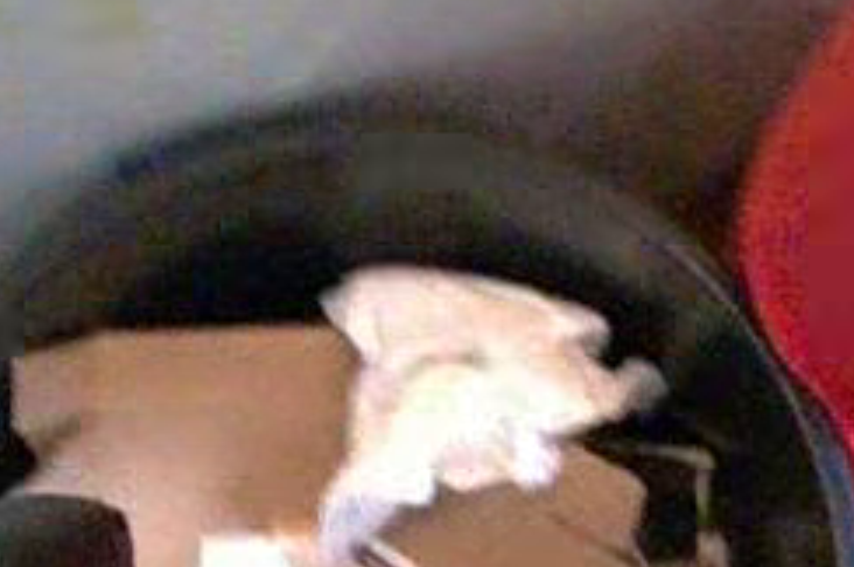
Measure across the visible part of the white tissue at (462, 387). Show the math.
Actual size ≈ 7.6 cm
Opposite edges: (421, 272), (497, 482)
Size in pixels = √((497 - 421)² + (482 - 272)²) = 223 px
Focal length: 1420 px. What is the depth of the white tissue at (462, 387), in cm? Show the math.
Distance = focal length · actual size / size in pixels = 1420 · 7.6 / 223 = 48.4 cm
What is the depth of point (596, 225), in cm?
45.5
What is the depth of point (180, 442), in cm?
48.7
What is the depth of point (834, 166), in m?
0.34
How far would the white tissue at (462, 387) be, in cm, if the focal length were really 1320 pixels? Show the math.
Distance = focal length · actual size / size in pixels = 1320 · 7.6 / 223 = 45.0 cm
